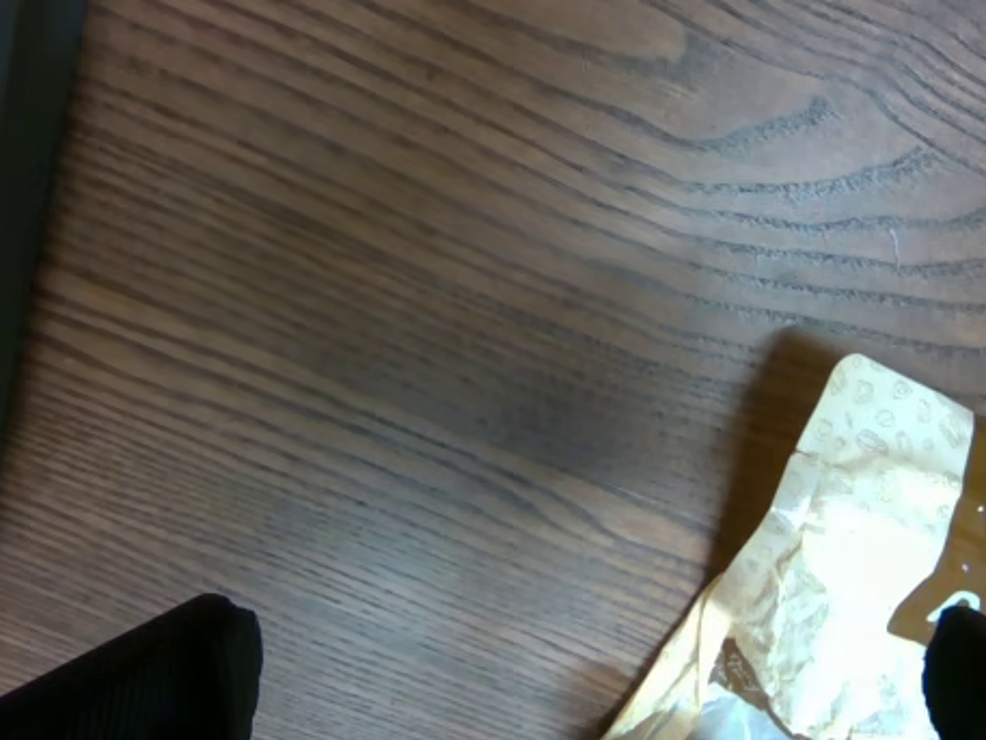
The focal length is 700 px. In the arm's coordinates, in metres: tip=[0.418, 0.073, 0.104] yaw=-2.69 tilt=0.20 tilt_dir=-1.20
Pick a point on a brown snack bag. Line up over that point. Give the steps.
Brown snack bag: pixel (930, 518)
Where the gripper would land: (575, 409)
Offset right in the image ≈ 0.088 m
Offset up in the image ≈ -0.016 m
Image right, in the arm's axes = (cos(yaw), sin(yaw)) = (cos(-2.69), sin(-2.69)) = (-0.900, -0.436)
Image up, in the arm's axes = (-sin(yaw), cos(yaw)) = (0.436, -0.900)
Move = offset right × image right + offset up × image up = 0.088 × (-0.900, -0.436) + (-0.016) × (0.436, -0.900) = (-0.086, -0.024) m
Target = tip + move = (0.418, 0.073) + (-0.086, -0.024) = (0.332, 0.049) m
Length of the move = √((-0.086)² + (-0.024)²) = 0.089 m
Lined up to begin with (within 0.02 m)? 0.089 ≥ 0.02, so no
